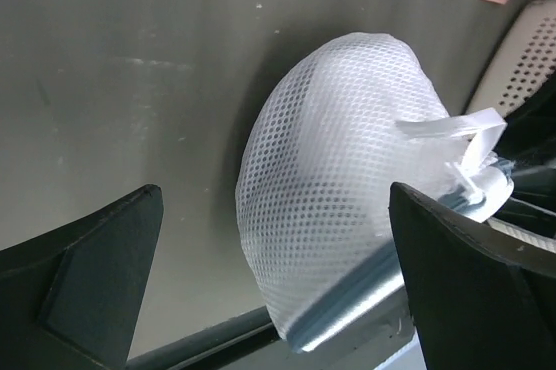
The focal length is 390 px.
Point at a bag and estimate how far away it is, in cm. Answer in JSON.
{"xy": [346, 183], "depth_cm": 19.0}
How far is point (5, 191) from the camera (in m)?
0.175
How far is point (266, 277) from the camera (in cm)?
20.7
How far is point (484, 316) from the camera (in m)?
0.080
